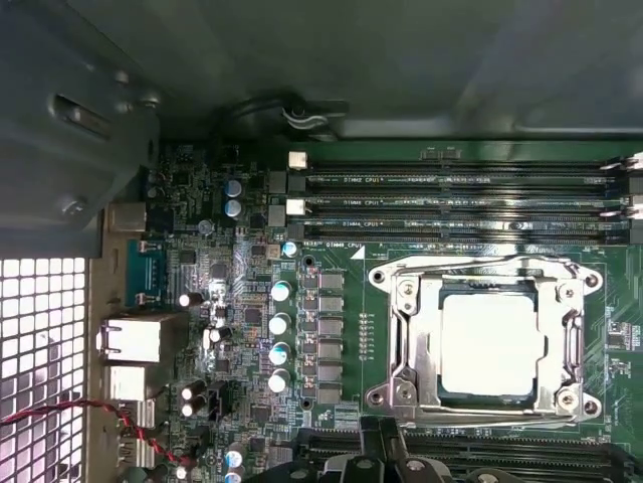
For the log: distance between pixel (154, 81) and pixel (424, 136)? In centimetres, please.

11.2

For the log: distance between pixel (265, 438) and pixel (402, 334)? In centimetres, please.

8.0

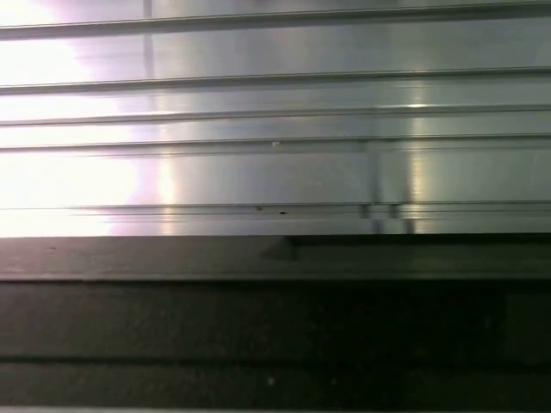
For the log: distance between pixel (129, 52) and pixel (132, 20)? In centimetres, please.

2.0

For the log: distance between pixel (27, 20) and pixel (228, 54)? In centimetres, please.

13.4

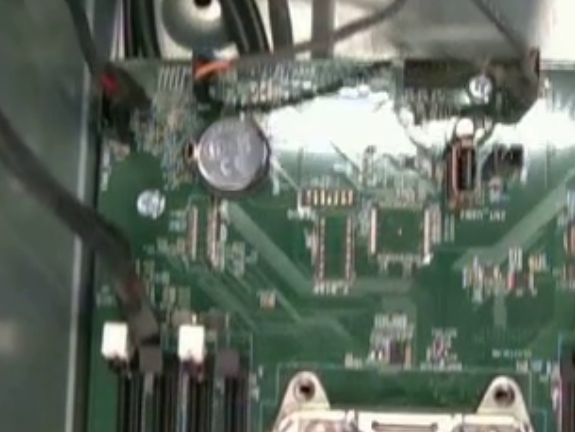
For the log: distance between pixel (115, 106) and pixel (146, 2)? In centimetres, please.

4.0

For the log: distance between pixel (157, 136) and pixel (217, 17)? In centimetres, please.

4.5

